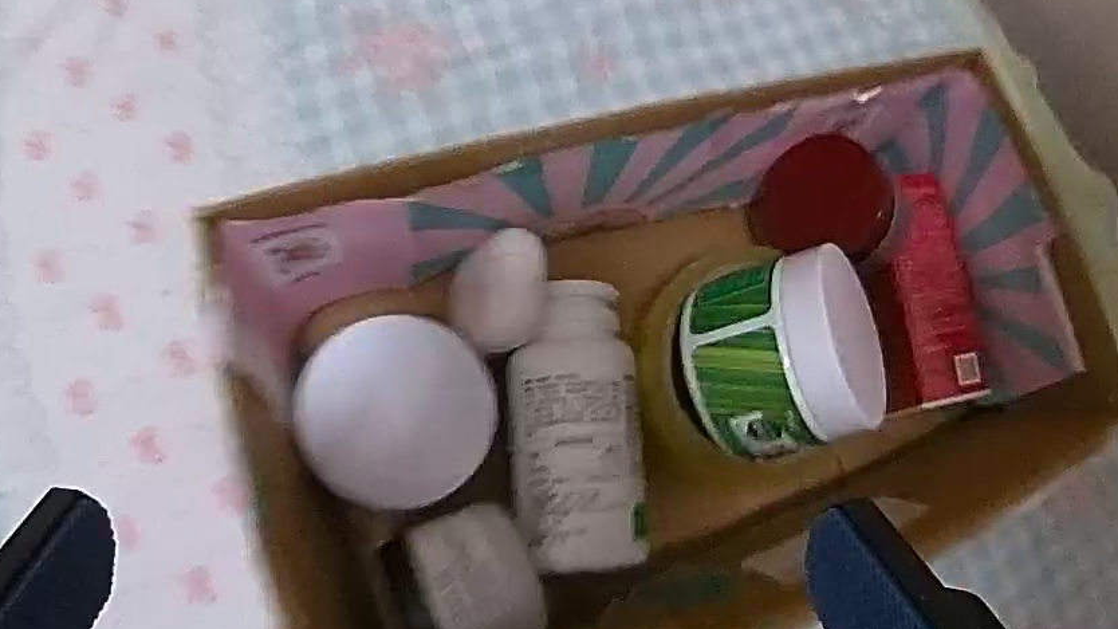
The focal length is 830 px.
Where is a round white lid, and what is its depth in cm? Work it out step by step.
Location: (393, 403)
Edge pixels: (322, 483), (465, 340)
Size in pixels = sqrt((465 - 322)**2 + (483 - 340)**2) = 202 px
Physical size ~ 7.1 cm
Depth = focal length * physical size / size in pixels = 830 * 7.1 / 202 = 29.2 cm
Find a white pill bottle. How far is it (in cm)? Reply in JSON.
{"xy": [574, 435], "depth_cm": 28.2}
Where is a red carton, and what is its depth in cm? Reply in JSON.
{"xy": [929, 303], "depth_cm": 30.9}
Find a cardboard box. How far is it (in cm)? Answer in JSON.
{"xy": [984, 484], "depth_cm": 25.0}
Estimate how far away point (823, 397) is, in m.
0.250
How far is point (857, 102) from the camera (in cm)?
29.1
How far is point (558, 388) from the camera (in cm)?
28.9
